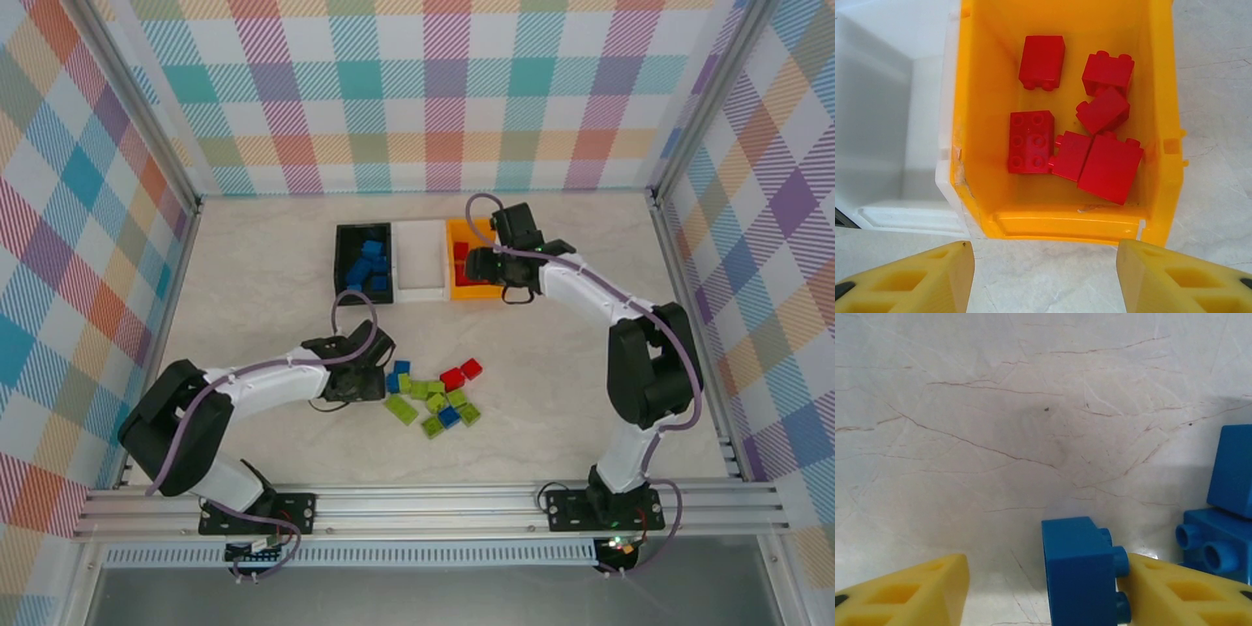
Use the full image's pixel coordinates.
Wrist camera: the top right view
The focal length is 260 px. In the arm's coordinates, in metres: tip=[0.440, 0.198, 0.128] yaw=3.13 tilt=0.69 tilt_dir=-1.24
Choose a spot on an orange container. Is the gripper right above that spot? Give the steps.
Orange container: at (1063, 225)
Spot straight below the gripper: (1075, 232)
Gap right in the image ≈ -0.007 m
Gap up in the image ≈ 0.005 m
Image right, in the arm's axes = (cos(yaw), sin(yaw)) = (cos(3.13), sin(3.13)) = (-1.000, 0.012)
Image up, in the arm's axes = (-sin(yaw), cos(yaw)) = (-0.012, -1.000)
Move = gap right × image right + gap up × image up = -0.007 × (-1.000, 0.012) + 0.005 × (-0.012, -1.000) = (0.007, -0.005) m
Target = tip + move = (0.440, 0.198) + (0.007, -0.005) = (0.447, 0.193) m
Distance to move = √(0.007² + (-0.005)²) = 0.009 m
Lined up (within 0.02 m)? 0.009 < 0.02, so yes
